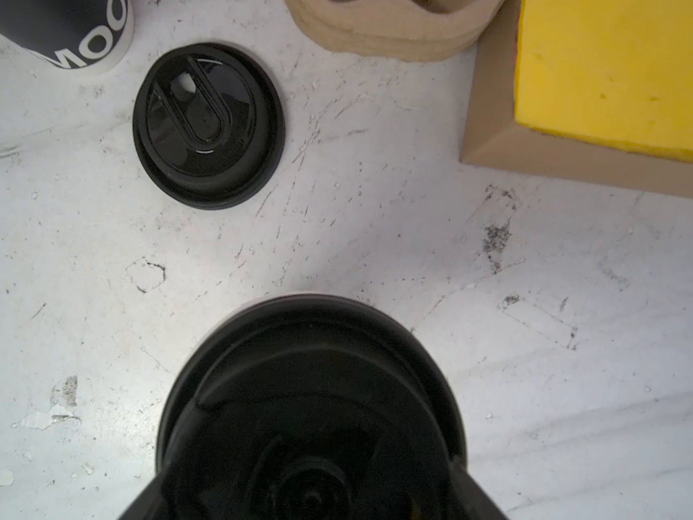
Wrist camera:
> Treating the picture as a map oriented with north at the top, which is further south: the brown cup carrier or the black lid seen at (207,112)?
the black lid
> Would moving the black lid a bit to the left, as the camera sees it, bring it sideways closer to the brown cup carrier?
no
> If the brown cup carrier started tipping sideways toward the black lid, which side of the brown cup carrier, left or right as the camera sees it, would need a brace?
left
